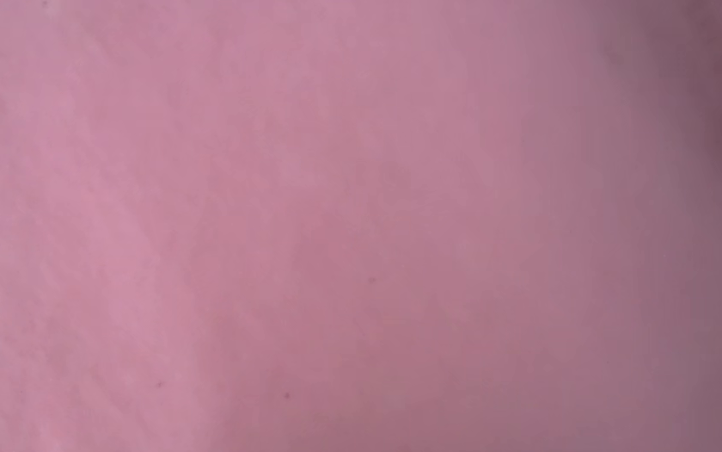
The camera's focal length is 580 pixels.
Input: Depth to the spot at pixel (6,52), please. No need to be exact.
Output: 0.08 m
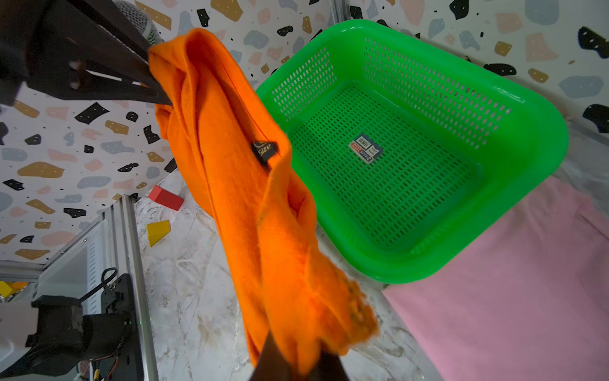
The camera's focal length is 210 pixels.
Input: Depth to the red block at (165,197), please. No need to be exact.
Output: 0.45 m
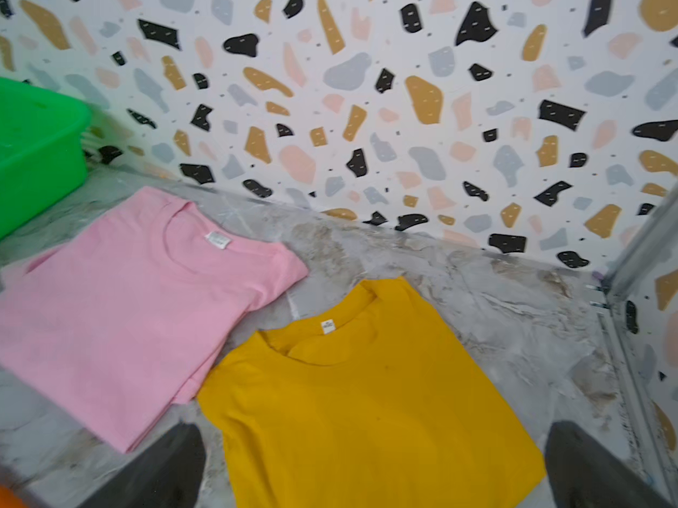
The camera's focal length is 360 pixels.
Input: Depth to the spot at pixel (326,393), please. No need to be exact.
Output: 0.37 m
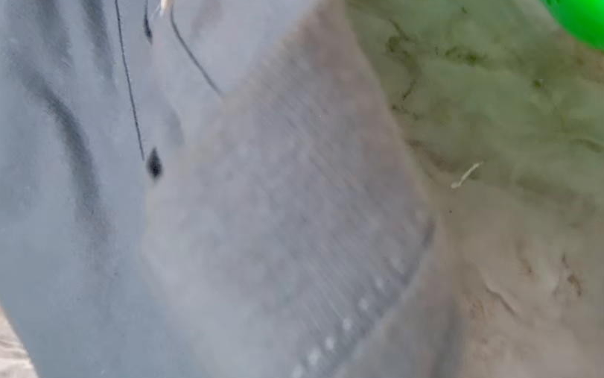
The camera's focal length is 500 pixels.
Input: Depth to the spot at pixel (570,362), please. No need to be exact.
Output: 0.21 m
